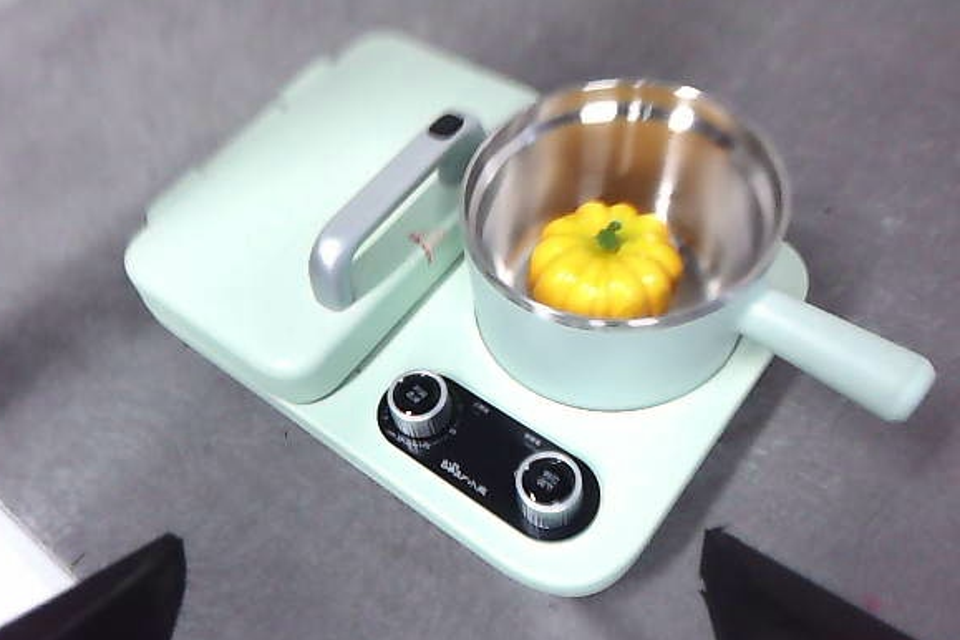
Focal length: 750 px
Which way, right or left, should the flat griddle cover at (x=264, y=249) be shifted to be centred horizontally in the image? Right
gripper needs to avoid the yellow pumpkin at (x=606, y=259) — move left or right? Left
